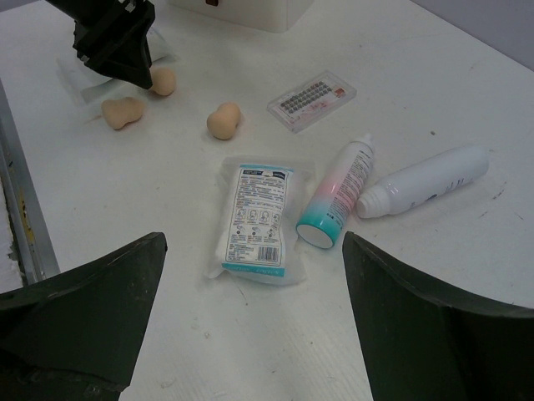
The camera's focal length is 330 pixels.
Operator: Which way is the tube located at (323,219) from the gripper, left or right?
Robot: Right.
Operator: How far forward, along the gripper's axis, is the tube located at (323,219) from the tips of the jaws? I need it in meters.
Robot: Roughly 0.115 m.
